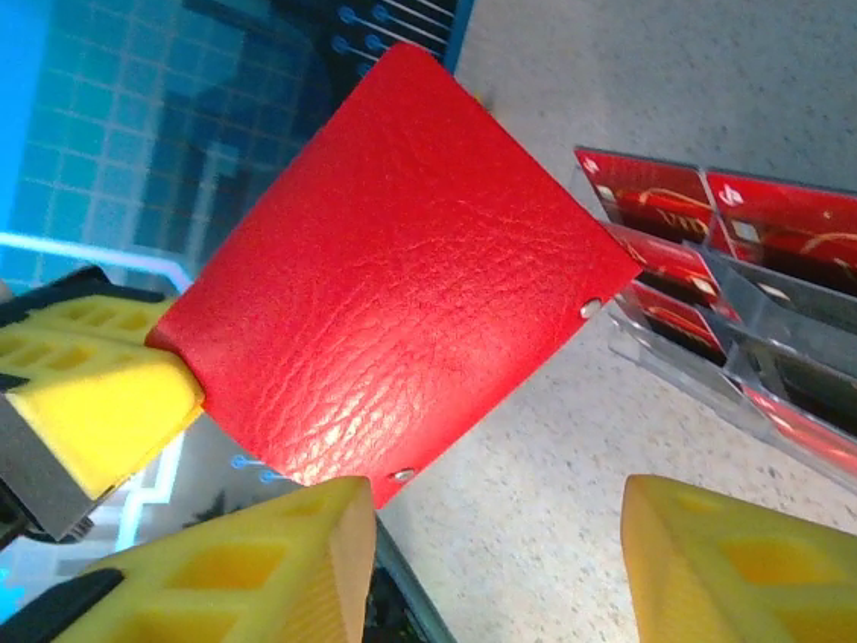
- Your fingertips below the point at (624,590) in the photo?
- no
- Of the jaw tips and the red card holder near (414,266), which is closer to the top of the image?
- the red card holder near (414,266)
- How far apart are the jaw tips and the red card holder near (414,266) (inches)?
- about 2.7 in
